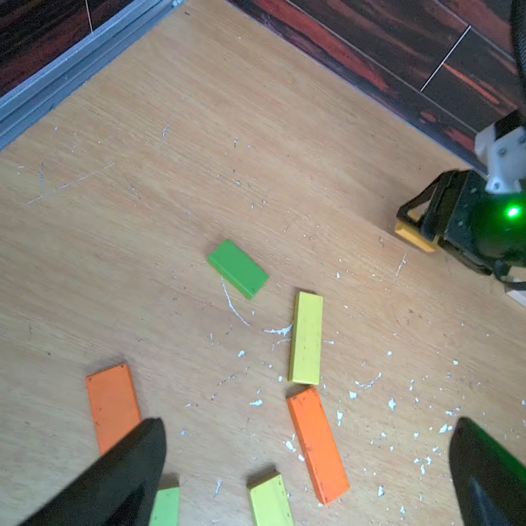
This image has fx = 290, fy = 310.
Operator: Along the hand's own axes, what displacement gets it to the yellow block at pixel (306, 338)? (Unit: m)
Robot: Right 0.007 meters, down 0.113 meters and forward 0.180 meters.
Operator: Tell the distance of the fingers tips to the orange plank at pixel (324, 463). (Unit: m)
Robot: 0.211 meters.
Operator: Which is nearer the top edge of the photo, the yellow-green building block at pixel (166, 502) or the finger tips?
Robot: The finger tips.
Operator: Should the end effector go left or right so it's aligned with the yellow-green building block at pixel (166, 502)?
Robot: Left.
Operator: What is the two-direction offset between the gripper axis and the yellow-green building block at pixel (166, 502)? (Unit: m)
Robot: Left 0.100 meters and down 0.157 meters.
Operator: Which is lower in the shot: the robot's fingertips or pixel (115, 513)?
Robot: Pixel (115, 513).
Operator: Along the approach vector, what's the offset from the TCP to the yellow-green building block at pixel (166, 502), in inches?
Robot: 2.3 inches.
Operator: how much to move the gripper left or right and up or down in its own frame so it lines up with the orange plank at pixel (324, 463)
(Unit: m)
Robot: Right 0.021 meters and down 0.183 meters.
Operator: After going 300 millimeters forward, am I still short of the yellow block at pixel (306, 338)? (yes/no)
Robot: No.
